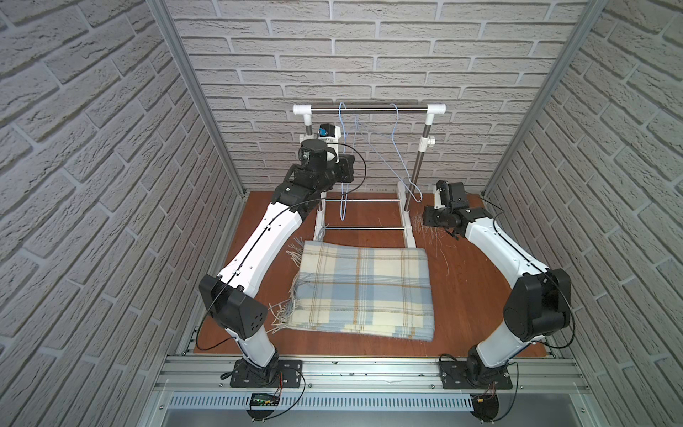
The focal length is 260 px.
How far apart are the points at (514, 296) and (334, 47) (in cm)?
82.2
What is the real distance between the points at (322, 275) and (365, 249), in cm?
19.2
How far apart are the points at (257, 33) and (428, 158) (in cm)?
77.4
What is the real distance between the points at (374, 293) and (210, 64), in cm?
92.7
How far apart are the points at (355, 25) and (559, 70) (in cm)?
66.4
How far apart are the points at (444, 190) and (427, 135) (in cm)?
20.6
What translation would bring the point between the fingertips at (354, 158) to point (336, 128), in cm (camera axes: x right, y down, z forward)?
-4.5, -5.1, -10.1
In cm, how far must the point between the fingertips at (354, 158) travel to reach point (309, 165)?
23.0
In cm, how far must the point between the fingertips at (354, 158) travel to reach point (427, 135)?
25.4
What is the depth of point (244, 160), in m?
1.133
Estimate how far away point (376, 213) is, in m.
1.149
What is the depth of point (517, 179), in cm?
105.0
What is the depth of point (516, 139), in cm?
102.1
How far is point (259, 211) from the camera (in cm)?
116.3
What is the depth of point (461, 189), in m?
0.691
